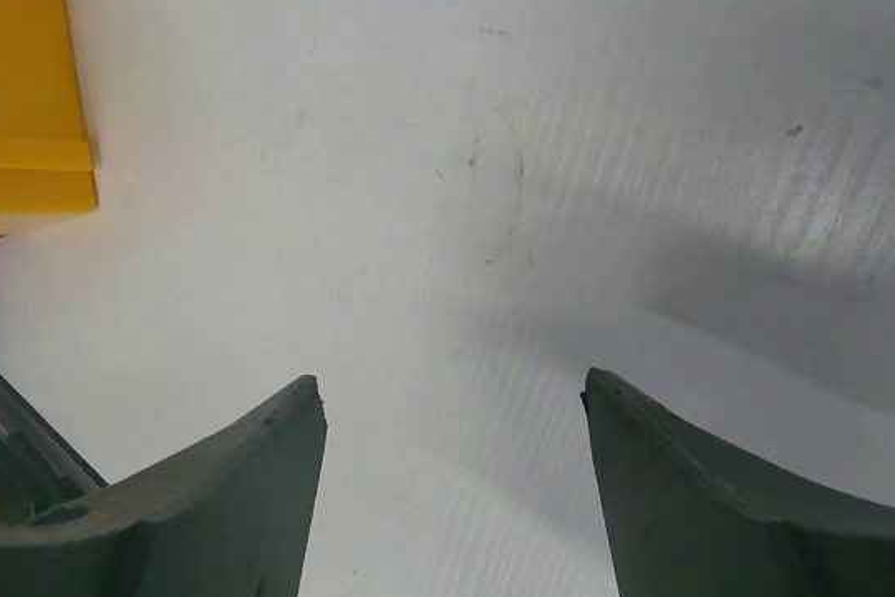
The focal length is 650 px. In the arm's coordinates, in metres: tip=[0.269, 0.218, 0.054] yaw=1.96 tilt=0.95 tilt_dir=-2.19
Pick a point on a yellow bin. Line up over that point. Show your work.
Yellow bin: at (12, 168)
Going straight down, the gripper lands at: (560, 347)
Error right in the picture ≈ -0.257 m
Error up in the picture ≈ 0.062 m
Picture right, in the arm's axes = (cos(yaw), sin(yaw)) = (cos(1.96), sin(1.96)) = (-0.379, 0.925)
Picture up, in the arm's axes = (-sin(yaw), cos(yaw)) = (-0.925, -0.379)
Move = error right · picture right + error up · picture up = -0.257 · (-0.379, 0.925) + 0.062 · (-0.925, -0.379) = (0.040, -0.261) m
Goal = tip + move = (0.269, 0.218) + (0.040, -0.261) = (0.309, -0.043) m
Length of the move = √(0.040² + (-0.261)²) = 0.264 m
Lined up already (within 0.02 m)? 0.264 ≥ 0.02, so no
